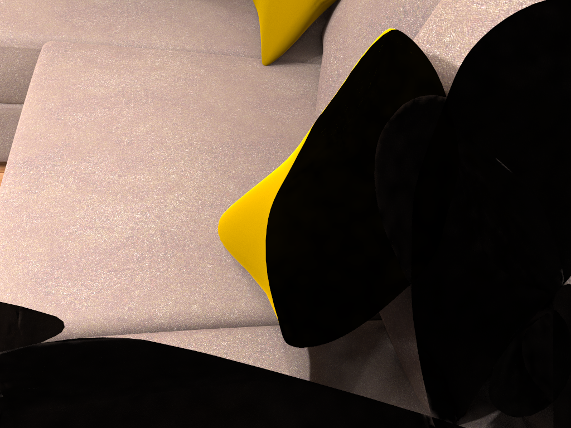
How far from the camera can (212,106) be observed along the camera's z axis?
1.34 m

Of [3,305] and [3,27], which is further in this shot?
[3,27]

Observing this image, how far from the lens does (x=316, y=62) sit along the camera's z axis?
67.5 inches

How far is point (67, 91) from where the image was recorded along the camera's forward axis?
129 cm

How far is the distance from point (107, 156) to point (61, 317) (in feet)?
1.34

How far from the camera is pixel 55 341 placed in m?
0.87

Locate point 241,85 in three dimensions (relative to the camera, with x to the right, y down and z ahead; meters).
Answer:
(-0.13, -0.38, 1.46)

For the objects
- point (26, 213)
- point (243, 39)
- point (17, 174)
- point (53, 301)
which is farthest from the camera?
point (243, 39)

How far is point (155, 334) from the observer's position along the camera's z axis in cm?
88

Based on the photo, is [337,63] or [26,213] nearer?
[26,213]

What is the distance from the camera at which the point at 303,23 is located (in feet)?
5.02

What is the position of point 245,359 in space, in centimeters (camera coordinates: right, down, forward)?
(-7, 26, 87)

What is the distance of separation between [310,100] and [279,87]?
0.10 m

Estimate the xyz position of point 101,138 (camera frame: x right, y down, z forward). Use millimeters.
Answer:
(-434, -179, 1169)

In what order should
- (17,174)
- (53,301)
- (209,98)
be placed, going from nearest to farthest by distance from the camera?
(53,301)
(17,174)
(209,98)

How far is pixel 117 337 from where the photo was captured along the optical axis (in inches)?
34.2

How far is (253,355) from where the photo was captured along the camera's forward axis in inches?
34.7

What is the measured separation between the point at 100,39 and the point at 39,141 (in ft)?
1.73

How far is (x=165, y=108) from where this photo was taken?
1287 millimetres

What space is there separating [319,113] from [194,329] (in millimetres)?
760

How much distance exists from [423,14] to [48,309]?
3.55 ft

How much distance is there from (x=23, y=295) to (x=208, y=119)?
625 mm
